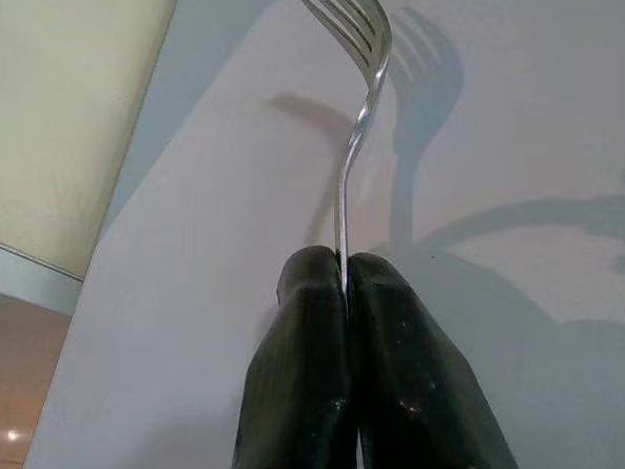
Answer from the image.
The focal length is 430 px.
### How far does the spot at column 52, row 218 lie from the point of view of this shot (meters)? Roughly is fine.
0.19 m

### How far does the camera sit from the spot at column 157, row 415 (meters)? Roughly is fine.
0.13 m

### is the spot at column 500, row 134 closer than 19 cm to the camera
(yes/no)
yes

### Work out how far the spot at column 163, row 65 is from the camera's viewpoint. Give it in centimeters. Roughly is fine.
24 cm

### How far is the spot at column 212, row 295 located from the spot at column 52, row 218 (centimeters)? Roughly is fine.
10 cm

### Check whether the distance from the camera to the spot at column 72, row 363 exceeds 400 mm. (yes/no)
no

